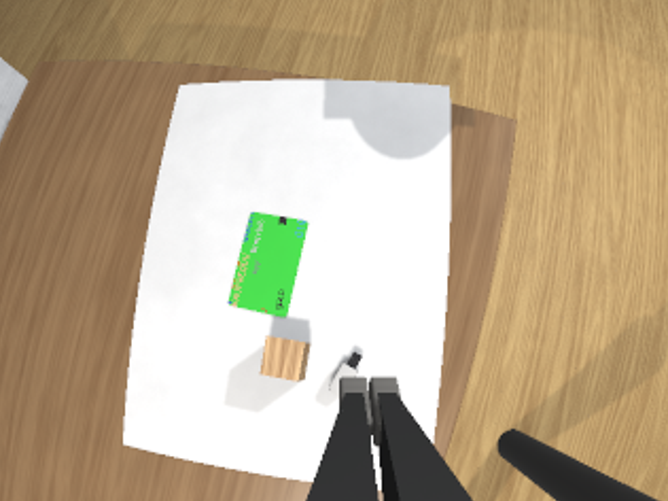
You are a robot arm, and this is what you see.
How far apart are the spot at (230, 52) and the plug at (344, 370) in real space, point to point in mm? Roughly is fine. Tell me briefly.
Approximately 1466 mm.
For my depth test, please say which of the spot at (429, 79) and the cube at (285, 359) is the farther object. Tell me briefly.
That's the spot at (429, 79).
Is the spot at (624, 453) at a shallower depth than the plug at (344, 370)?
no
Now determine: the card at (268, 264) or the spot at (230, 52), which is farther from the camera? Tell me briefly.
I'd go with the spot at (230, 52).
